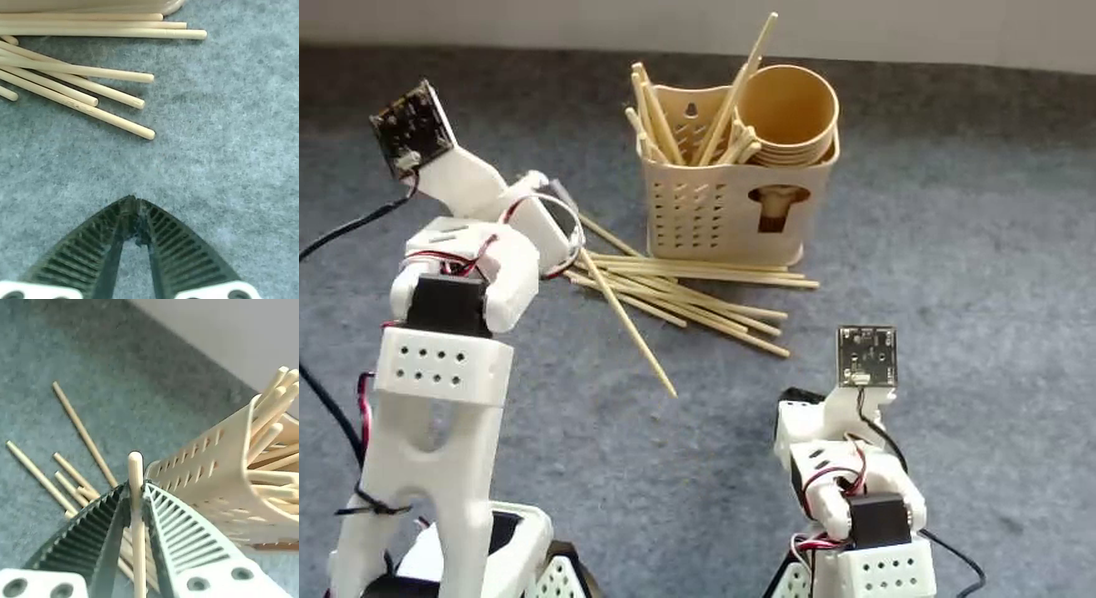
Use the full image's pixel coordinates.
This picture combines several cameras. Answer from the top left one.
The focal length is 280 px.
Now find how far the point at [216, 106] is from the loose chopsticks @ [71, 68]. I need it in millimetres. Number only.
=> 93
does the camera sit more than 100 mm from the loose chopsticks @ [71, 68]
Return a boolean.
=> True
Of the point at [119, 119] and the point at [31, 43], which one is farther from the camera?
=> point at [31, 43]
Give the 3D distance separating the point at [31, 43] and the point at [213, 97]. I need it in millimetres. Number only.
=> 131
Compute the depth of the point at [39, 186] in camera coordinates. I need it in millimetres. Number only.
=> 162
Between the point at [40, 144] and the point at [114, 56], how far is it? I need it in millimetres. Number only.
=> 73
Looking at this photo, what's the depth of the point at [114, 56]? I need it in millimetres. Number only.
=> 184
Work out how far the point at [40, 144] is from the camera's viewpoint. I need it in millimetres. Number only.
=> 171
